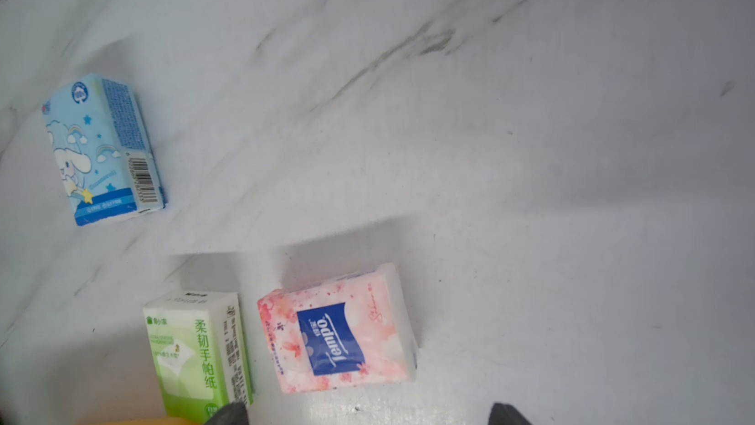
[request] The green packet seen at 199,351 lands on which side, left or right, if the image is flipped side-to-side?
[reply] right
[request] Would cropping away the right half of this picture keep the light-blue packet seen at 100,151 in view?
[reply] yes
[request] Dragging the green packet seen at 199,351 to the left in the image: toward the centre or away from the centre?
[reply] away from the centre
